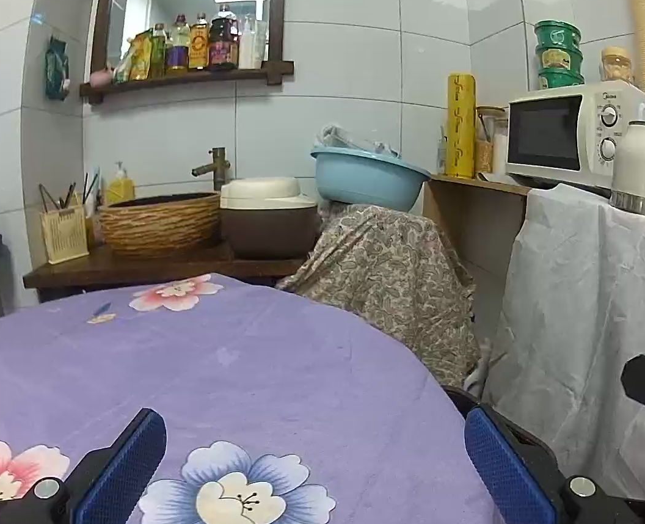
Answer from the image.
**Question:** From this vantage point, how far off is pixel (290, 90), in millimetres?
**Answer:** About 1233 millimetres.

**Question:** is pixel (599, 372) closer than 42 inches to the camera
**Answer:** yep

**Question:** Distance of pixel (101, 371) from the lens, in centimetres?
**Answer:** It's roughly 37.0 centimetres from the lens.

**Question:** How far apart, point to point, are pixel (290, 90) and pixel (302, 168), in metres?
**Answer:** About 0.292 metres.

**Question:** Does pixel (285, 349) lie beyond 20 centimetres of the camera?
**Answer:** yep

